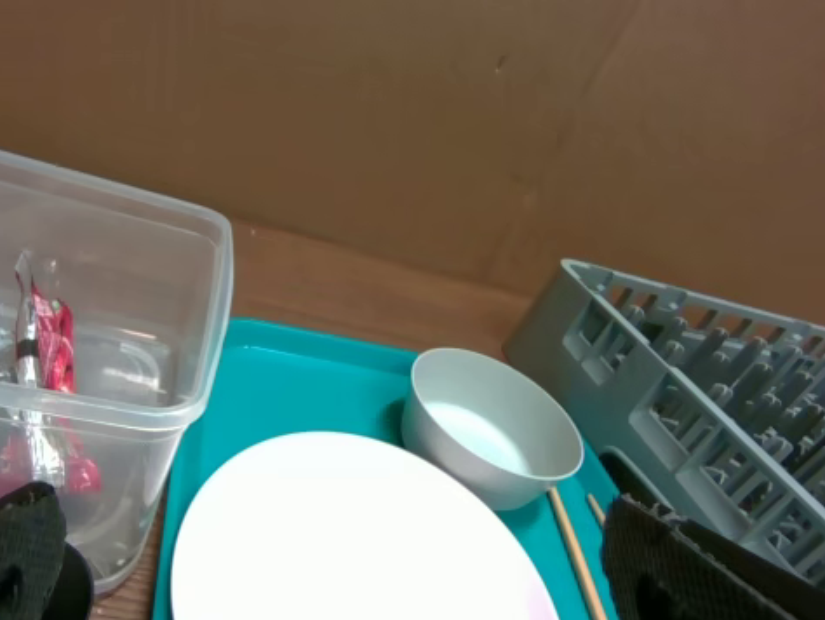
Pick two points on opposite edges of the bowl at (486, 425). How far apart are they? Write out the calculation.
True size ≈ 11.3 cm
Opposite edges: (412, 374), (562, 479)
Size in the image = √((562 − 412)² + (479 − 374)²) = 183 px
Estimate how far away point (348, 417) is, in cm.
38.4
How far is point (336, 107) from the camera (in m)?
0.552
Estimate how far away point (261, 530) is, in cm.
27.3
